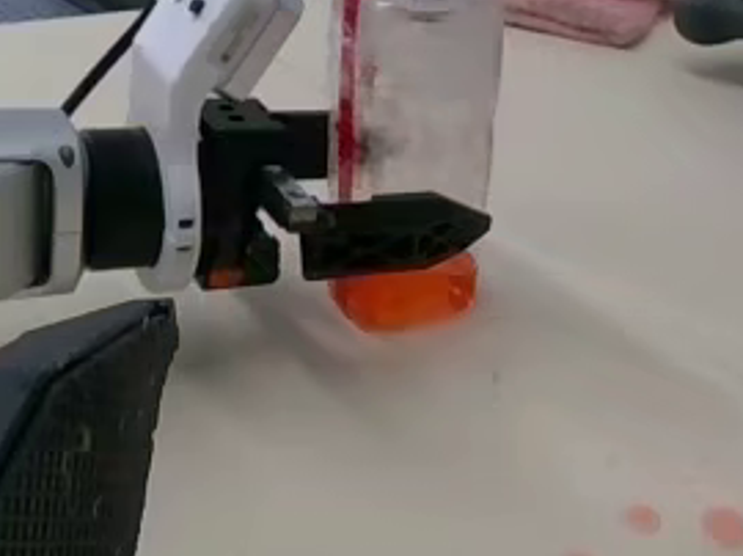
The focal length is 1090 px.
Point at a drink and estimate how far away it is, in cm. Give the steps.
Location: (397, 301)
Endpoints: (343, 311), (475, 283)
Size in the image = √((475 − 343)² + (311 − 283)²) = 135 px
True size ≈ 5.8 cm
Distance from the camera = focal length × true size ÷ size in the image = 1090 × 5.8 ÷ 135 = 46.8 cm
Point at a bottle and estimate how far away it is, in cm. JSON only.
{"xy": [422, 23], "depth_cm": 38.1}
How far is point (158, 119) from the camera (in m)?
0.380
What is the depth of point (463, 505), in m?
0.352
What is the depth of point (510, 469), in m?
0.370
